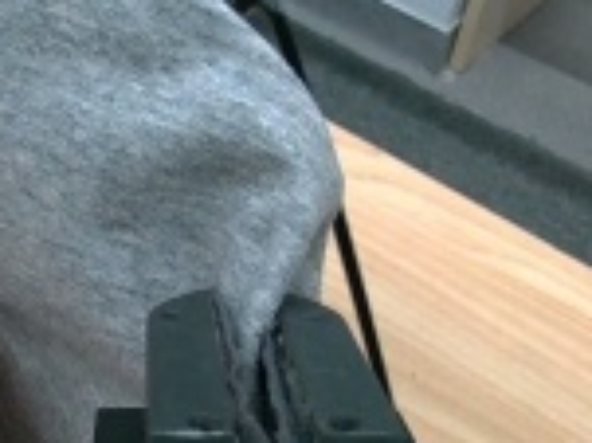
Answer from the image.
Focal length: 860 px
In camera coordinates, the spot at pixel (366, 225) has a depth of 0.381 meters.
From the lens, the spot at pixel (119, 256) is about 0.118 meters away.
Straight-line distance, the spot at pixel (433, 37) to the spot at pixel (354, 9): 0.148 meters.
Straight-line distance, the spot at pixel (452, 390) to the spot at pixel (578, 233): 1.003 meters.
Checking the spot at pixel (354, 9) against the spot at pixel (578, 233), the one with less depth is the spot at pixel (578, 233).
From the lens, the spot at pixel (433, 37) is about 1.473 meters away.
The camera sees the spot at pixel (237, 280) at a depth of 0.114 meters.
